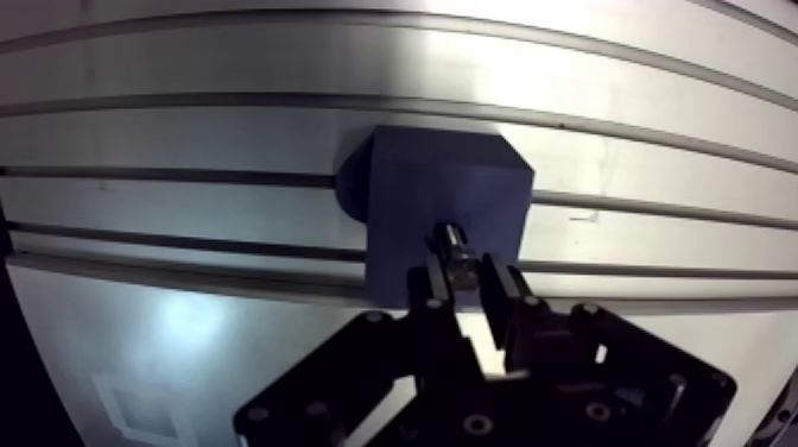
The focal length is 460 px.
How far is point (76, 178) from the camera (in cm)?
27.8
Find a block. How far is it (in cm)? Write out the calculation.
Pixel: (416, 190)
Edge pixels: (365, 225), (533, 171)
Span in the image = sqrt((533 - 365)^2 + (225 - 171)^2) = 176 px
True span ≈ 8.2 cm
Depth = focal length * true span / span in the image = 460 * 8.2 / 176 = 21.4 cm
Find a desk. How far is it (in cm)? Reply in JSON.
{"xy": [179, 132], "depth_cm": 26.4}
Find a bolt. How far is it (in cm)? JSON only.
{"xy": [454, 252], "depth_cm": 18.5}
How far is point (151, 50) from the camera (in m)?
0.24
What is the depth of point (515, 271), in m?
0.17
